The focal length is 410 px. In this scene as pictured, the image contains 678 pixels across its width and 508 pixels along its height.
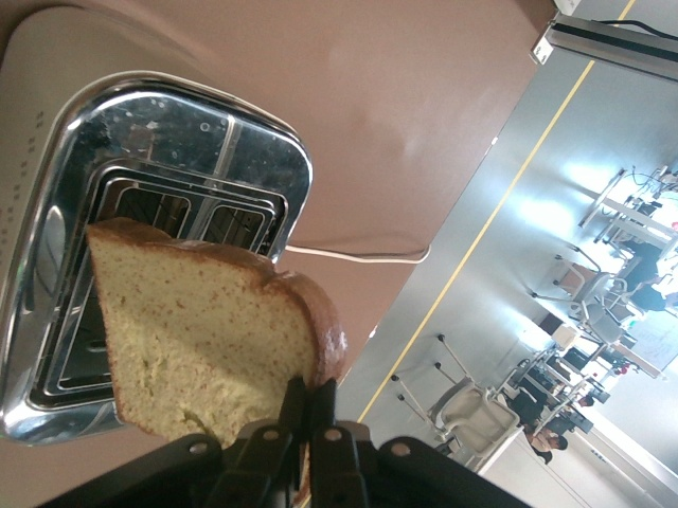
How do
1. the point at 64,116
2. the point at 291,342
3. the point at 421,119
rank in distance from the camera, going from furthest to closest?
the point at 421,119
the point at 64,116
the point at 291,342

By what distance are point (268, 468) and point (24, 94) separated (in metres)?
0.245

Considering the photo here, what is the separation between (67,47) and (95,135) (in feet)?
0.246

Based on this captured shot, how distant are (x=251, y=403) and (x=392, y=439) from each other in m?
0.075

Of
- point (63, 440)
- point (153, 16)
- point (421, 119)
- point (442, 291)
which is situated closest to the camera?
point (63, 440)

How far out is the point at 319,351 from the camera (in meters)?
0.145

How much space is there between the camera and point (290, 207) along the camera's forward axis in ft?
0.907

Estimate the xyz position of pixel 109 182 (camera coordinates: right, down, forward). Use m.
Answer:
(-0.113, -0.036, 0.198)

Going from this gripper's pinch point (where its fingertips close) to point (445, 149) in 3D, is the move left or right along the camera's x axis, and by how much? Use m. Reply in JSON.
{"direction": "right", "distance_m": 0.181}

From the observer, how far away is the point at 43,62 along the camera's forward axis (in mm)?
218

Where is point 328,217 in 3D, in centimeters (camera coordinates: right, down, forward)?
(-1.8, -5.5, 58.9)

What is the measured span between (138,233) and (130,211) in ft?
0.094

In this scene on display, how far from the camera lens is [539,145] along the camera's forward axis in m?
2.763

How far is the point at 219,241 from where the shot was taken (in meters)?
0.266

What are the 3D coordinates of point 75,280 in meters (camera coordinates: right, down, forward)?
(-0.141, 0.013, 0.215)

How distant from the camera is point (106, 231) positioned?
198 millimetres

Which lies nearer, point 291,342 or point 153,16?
point 291,342

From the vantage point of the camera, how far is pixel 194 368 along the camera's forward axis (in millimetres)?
184

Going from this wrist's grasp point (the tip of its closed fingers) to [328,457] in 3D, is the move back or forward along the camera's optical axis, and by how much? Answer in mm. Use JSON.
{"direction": "back", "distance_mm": 58}

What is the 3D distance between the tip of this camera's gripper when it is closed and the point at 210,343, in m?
0.051

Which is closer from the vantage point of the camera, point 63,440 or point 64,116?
point 64,116

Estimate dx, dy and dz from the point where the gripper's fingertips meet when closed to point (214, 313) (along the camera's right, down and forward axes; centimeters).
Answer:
(-4.1, -3.6, 0.5)

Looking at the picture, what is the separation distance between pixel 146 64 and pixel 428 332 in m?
3.363

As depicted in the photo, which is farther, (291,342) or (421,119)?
(421,119)

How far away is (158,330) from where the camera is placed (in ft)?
0.631

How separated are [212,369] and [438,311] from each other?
3.227 metres

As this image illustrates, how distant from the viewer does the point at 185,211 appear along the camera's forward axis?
23.4 centimetres
